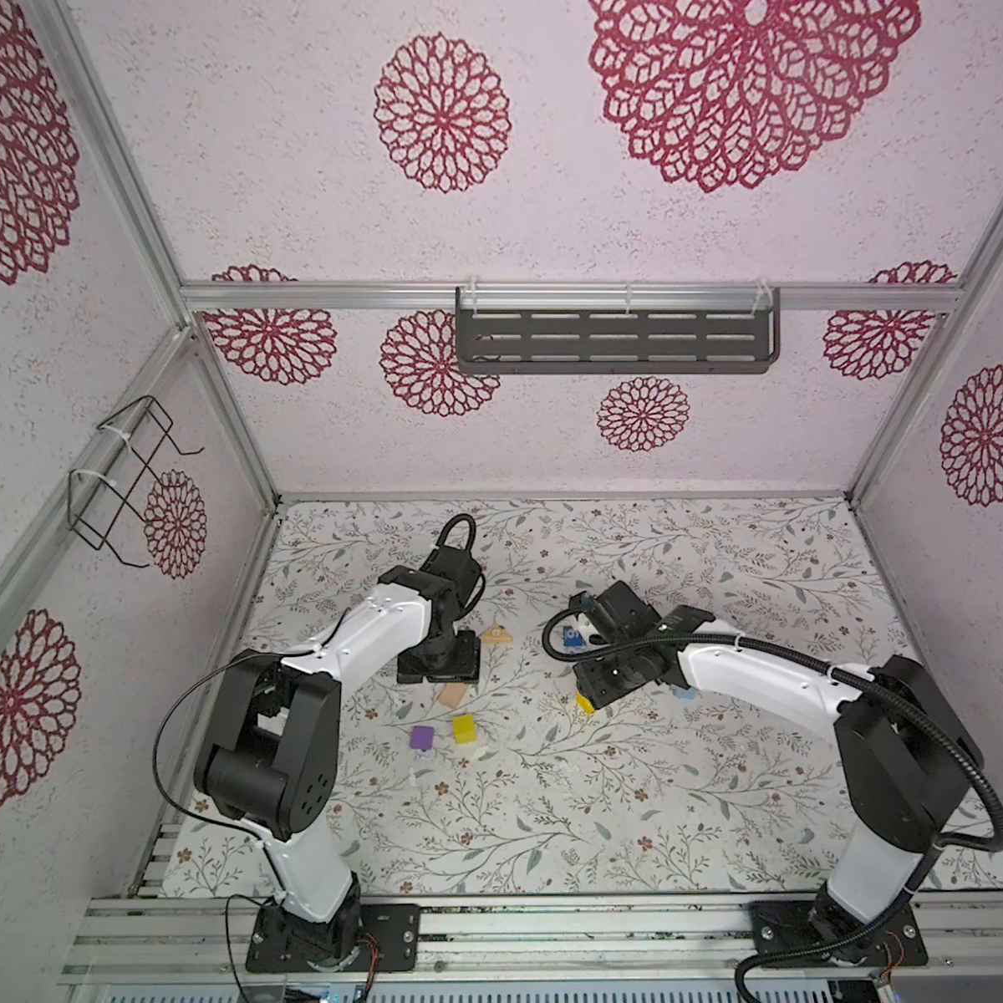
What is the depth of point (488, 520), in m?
1.21
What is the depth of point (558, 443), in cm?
119.8
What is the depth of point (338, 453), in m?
1.20
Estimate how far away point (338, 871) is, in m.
0.64
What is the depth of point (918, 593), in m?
1.11
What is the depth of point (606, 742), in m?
0.92
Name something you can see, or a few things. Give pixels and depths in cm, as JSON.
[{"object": "yellow-green wood cube", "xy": [465, 730], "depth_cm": 91.1}, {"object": "aluminium base rail", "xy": [412, 939], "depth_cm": 75.1}]
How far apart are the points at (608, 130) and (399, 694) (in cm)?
83.5
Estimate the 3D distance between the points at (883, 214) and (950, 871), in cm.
89.6
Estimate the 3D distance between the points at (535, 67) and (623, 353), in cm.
36.9
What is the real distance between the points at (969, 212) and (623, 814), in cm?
96.6
